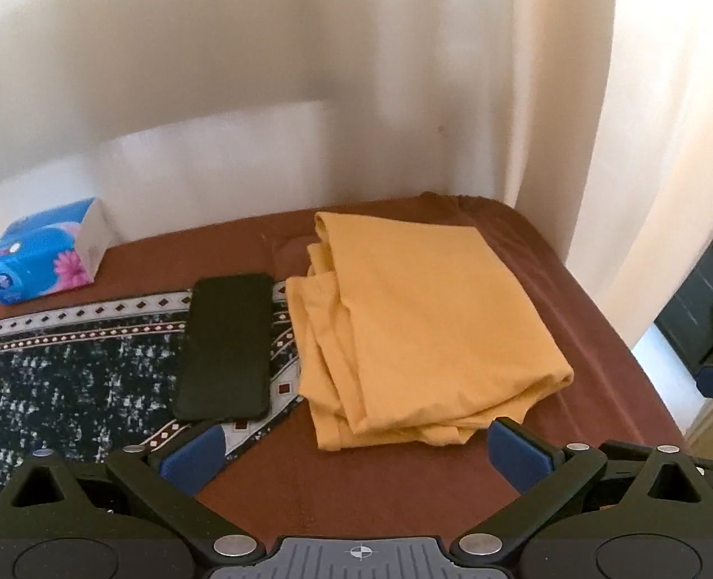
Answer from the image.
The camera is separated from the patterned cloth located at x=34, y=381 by 27.2 cm.
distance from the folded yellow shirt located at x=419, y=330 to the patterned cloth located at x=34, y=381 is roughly 32.2 cm
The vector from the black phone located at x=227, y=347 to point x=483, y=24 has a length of 39.4 cm.
